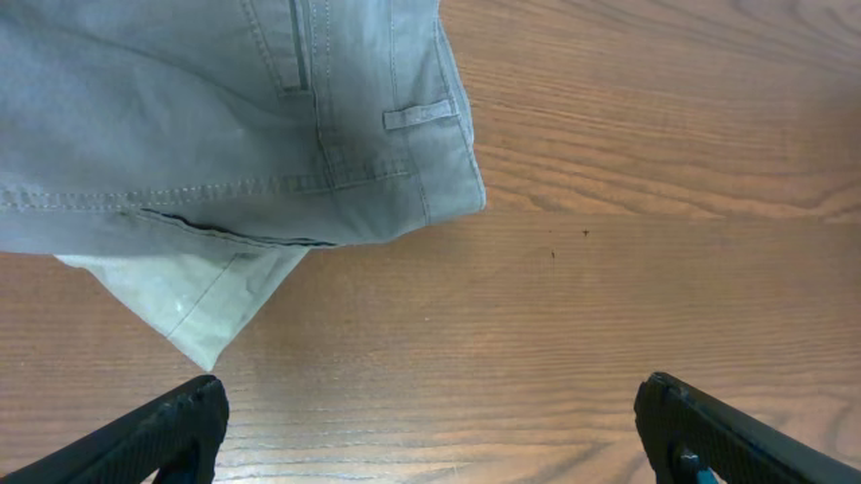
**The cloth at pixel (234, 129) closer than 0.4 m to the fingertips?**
yes

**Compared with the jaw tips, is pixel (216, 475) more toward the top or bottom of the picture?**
bottom

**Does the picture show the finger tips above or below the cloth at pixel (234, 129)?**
below

